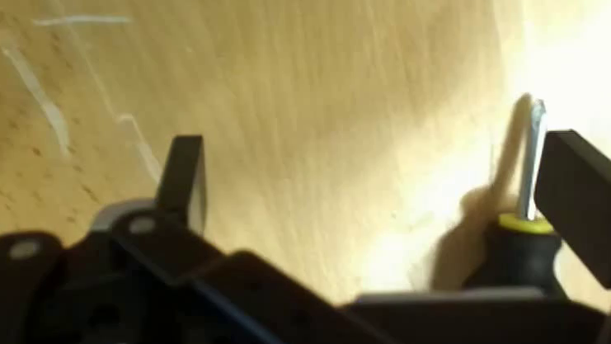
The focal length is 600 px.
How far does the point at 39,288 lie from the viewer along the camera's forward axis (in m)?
0.093

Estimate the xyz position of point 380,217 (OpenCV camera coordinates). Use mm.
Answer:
(25, 15, 208)

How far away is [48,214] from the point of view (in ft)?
0.648

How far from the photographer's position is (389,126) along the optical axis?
20.0cm

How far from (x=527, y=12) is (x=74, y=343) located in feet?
0.530

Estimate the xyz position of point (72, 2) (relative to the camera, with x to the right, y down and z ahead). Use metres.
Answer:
(-0.071, -0.052, 0.180)

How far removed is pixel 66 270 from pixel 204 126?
9.8cm

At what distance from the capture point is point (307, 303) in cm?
8.4

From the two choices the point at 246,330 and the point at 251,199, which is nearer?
the point at 246,330

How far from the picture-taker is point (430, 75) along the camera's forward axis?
0.643ft

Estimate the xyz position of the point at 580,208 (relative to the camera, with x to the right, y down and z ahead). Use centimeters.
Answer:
(6.2, 0.8, 14.0)

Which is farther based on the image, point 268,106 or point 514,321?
point 268,106

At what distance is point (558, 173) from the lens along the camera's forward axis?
14.8 centimetres

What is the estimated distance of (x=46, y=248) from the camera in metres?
0.101

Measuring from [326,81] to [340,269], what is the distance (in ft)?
0.216

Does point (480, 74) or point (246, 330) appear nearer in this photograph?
point (246, 330)

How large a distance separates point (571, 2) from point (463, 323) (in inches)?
5.55

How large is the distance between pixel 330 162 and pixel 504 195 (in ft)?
0.201

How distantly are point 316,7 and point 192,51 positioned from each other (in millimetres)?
41

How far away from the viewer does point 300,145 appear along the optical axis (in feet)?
0.654

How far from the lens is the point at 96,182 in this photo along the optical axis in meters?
0.197
